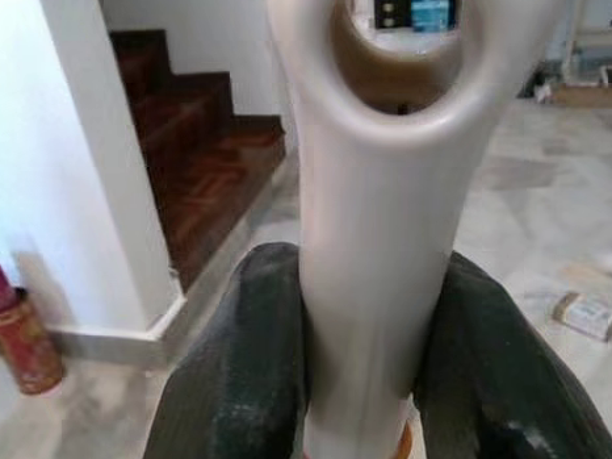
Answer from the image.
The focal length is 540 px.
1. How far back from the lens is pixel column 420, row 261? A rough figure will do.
It's about 7cm away.
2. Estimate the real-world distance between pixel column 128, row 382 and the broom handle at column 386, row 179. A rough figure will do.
About 120cm.
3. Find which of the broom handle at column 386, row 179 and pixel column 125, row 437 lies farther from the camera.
Pixel column 125, row 437 sits farther back.
